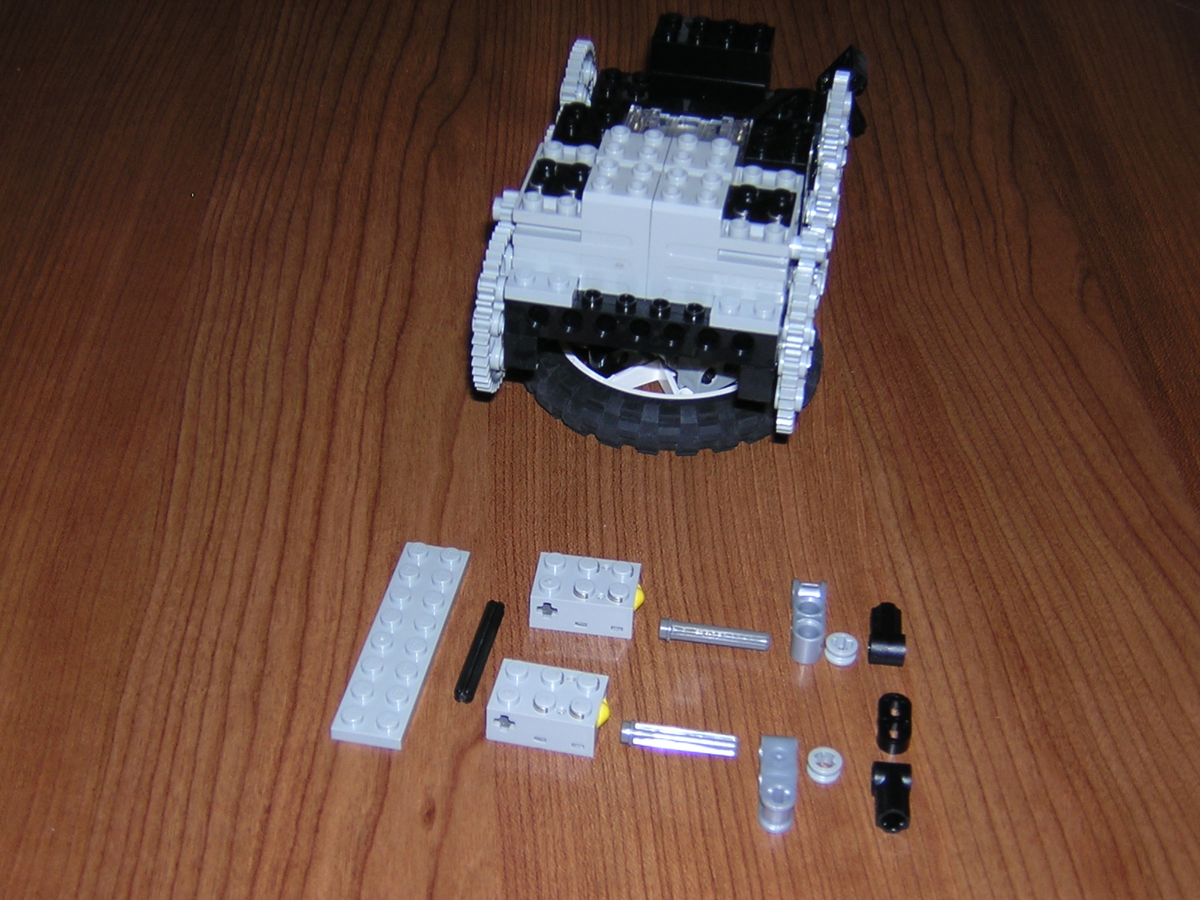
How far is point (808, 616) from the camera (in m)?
0.467
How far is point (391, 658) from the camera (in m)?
0.459
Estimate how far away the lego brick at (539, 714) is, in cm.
44.3
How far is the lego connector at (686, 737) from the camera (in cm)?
43.8
